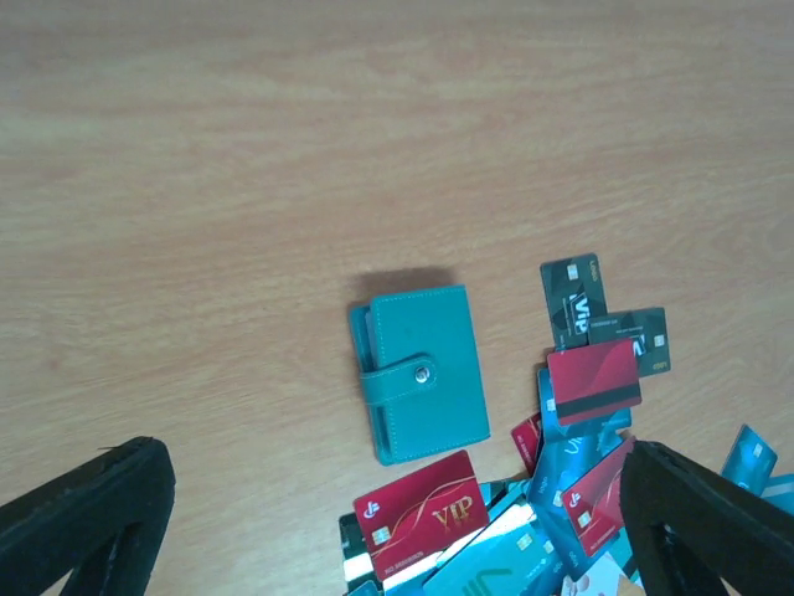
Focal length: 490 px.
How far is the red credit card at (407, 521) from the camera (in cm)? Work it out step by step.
Real span ≈ 8.3 cm
Edge pixels: (366, 541), (477, 489)
Span in pixels = √((477 - 366)² + (541 - 489)²) = 123 px
Depth = focal length × real span / span in pixels = 490 × 8.3 / 123 = 33.1 cm
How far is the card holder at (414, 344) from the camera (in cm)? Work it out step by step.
Real span ≈ 10.2 cm
Edge pixels: (405, 294), (435, 452)
Span in pixels = √((435 - 405)² + (452 - 294)²) = 161 px
Depth = focal length × real span / span in pixels = 490 × 10.2 / 161 = 31.0 cm
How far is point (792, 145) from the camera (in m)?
0.472
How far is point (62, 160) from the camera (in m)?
0.260
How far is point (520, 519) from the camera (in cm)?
34.1
